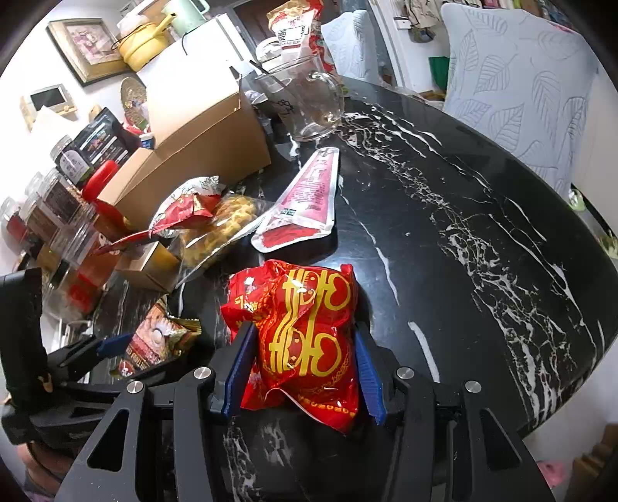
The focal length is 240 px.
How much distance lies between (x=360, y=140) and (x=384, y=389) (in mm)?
260

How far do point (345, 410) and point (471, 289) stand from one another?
97 mm

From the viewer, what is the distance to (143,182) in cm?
24.9

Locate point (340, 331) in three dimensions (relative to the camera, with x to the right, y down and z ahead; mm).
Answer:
(15, 29, 99)

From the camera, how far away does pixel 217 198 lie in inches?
8.78

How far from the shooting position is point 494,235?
123mm

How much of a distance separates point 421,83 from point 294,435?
239.7cm

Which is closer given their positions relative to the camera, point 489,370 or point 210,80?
point 489,370

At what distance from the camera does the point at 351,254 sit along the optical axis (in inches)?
6.40

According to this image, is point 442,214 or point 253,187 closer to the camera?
point 442,214

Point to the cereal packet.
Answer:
(155, 344)

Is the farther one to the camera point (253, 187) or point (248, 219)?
point (253, 187)

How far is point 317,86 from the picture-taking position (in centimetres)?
22.2

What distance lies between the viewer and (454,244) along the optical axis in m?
0.13

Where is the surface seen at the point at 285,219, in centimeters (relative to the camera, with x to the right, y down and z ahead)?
(-1.6, -3.7, 19.7)

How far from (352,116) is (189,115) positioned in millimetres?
345

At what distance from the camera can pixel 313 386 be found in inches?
3.48

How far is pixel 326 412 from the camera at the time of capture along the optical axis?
3.42 inches
